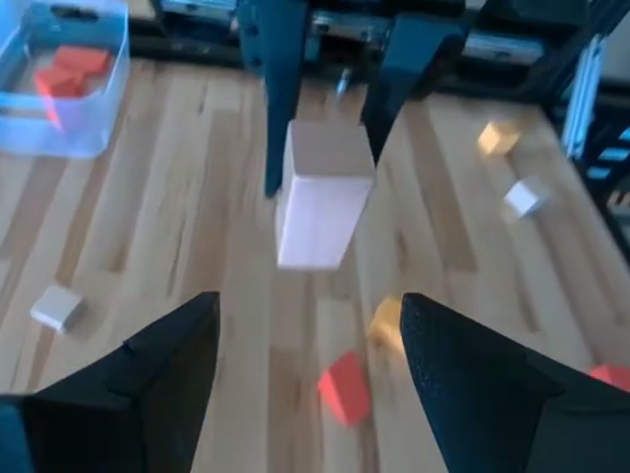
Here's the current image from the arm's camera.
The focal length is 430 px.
how much the gripper must go left-right, up-down and front-back for touching the orange block at (344, 392) in inches? Answer in a sentence.
The TCP reaches the orange block at (344, 392) after a tool-frame translation of 1.6 inches right, 6.7 inches down and 6.9 inches forward.
